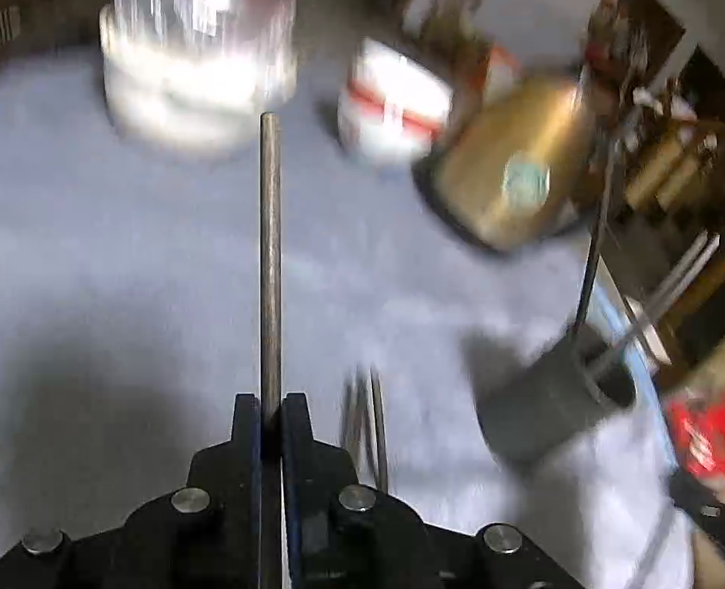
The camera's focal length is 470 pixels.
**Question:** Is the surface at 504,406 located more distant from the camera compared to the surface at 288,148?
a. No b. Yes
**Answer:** a

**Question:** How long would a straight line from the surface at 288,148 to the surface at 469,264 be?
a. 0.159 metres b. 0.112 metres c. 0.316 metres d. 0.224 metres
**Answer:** d

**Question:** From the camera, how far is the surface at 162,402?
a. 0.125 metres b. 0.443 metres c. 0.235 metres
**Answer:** c

